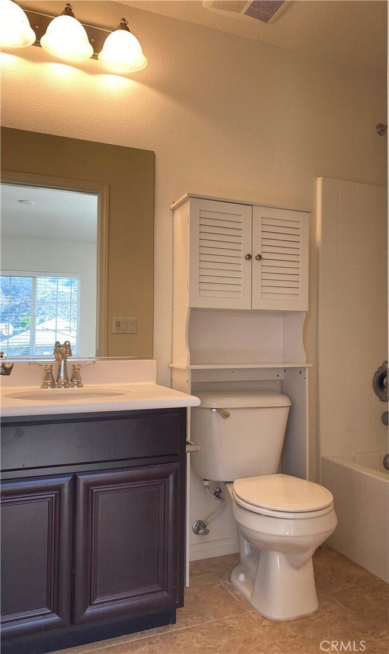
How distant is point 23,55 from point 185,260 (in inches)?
41.6

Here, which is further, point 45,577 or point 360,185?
point 360,185

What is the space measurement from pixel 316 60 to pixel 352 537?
241 cm

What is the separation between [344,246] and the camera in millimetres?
2504

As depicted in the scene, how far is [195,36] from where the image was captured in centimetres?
224

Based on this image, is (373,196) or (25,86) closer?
(25,86)

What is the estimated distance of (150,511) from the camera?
1.57 meters

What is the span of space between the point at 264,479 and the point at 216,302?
77cm

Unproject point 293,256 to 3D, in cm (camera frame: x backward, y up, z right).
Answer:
(-219, 33, 46)

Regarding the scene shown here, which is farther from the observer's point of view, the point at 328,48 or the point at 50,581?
the point at 328,48

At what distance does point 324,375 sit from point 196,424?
798 millimetres

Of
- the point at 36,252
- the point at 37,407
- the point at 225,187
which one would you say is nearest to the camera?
the point at 37,407

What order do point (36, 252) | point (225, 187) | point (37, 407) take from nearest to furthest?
1. point (37, 407)
2. point (36, 252)
3. point (225, 187)

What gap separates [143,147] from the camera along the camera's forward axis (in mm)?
2123

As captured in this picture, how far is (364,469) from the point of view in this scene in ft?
7.14

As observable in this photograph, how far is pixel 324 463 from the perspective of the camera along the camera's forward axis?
2.39 m

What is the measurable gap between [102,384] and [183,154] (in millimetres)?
1129

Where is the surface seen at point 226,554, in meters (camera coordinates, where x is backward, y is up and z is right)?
(-2.24, -1.08, 0.15)

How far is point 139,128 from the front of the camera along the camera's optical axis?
6.95ft

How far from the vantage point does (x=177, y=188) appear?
2197 mm

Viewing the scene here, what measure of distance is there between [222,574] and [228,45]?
2467mm

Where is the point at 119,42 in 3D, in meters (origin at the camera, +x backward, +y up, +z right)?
(-1.97, 1.19, -0.31)

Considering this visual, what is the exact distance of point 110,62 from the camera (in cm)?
200
